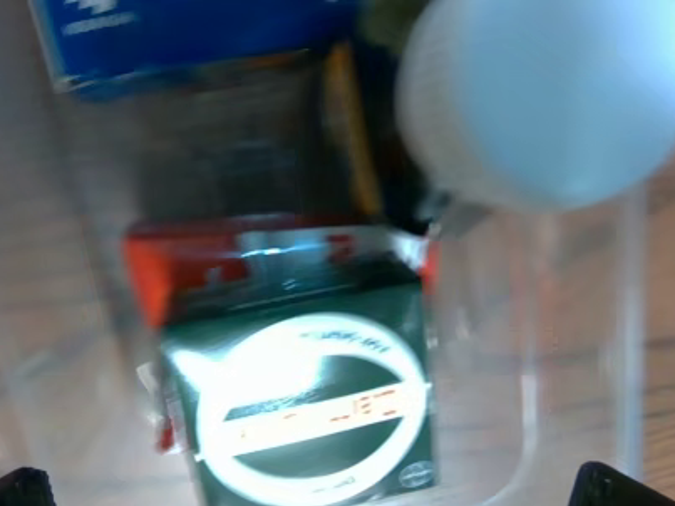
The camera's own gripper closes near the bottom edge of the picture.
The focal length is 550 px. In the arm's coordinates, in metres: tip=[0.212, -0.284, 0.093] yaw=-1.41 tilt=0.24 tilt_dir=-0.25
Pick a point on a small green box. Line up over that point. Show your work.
Small green box: pixel (297, 374)
Where the gripper would land: (276, 390)
Error right in the image ≈ 0.006 m
Error up in the image ≈ 0.004 m
Image right, in the arm's axes = (cos(yaw), sin(yaw)) = (cos(-1.41), sin(-1.41)) = (0.160, -0.987)
Image up, in the arm's axes = (-sin(yaw), cos(yaw)) = (0.987, 0.160)
Move = error right × image right + error up × image up = 0.006 × (0.160, -0.987) + 0.004 × (0.987, 0.160) = (0.005, -0.005) m
Target = tip + move = (0.212, -0.284) + (0.005, -0.005) = (0.217, -0.289) m
Length of the move = √(0.005² + (-0.005)²) = 0.007 m
Lined up before the move (within 0.02 m)? 0.007 < 0.02, so yes
